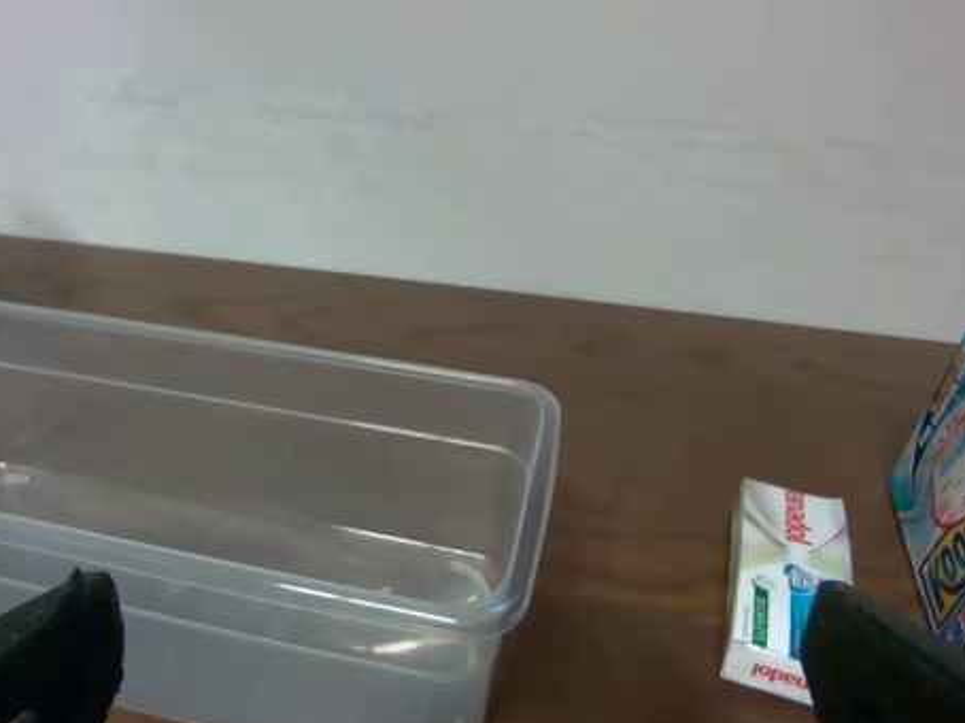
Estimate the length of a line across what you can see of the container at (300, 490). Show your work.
Real size ≈ 15.7 cm
Edges: (125, 704), (184, 330)
Apparent size = √((184 - 125)² + (704 - 330)²) = 379 px
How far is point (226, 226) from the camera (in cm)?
64.7
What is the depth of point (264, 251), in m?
0.654
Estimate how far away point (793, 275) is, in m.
0.573
